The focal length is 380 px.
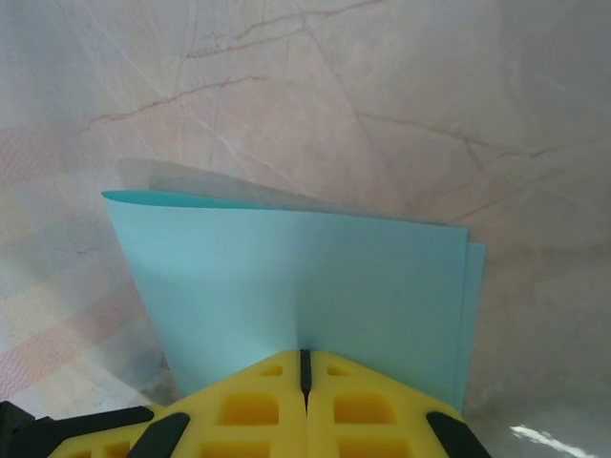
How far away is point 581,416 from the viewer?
0.06 meters

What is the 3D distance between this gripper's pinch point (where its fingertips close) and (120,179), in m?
0.07

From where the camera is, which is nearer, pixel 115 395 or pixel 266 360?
pixel 266 360

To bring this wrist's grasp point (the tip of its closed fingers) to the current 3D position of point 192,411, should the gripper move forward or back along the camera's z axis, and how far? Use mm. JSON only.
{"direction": "back", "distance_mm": 30}

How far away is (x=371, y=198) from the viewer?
0.216 feet

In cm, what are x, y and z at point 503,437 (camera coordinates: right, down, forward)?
(3.9, 3.9, 7.1)

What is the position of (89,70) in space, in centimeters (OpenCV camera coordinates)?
(-5.5, -4.1, 9.6)

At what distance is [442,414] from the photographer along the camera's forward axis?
2.39 inches

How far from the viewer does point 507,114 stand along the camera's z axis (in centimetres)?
5.0

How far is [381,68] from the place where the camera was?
56 mm

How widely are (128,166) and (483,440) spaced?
0.11m

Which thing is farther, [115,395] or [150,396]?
[115,395]

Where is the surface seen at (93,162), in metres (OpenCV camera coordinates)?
(-0.063, -0.021, 0.113)

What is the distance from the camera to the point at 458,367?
0.229ft

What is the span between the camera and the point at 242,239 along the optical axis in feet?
0.27

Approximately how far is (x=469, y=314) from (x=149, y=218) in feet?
0.25

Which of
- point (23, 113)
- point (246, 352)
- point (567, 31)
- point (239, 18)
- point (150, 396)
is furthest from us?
point (150, 396)

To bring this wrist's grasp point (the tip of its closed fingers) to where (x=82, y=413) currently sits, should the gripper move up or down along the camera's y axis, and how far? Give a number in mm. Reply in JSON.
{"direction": "down", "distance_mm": 88}

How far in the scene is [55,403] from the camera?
283 mm

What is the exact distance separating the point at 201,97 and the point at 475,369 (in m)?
0.08

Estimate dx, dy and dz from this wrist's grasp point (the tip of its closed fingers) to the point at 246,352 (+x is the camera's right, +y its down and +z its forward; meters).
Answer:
(-0.016, -0.003, 0.007)

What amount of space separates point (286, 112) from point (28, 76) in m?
0.10

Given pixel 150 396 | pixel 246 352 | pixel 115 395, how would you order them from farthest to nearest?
pixel 115 395, pixel 150 396, pixel 246 352

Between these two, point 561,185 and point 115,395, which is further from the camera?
point 115,395

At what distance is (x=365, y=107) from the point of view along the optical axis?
6.0cm

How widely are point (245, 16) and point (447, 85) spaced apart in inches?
1.46

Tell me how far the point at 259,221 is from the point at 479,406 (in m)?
0.06
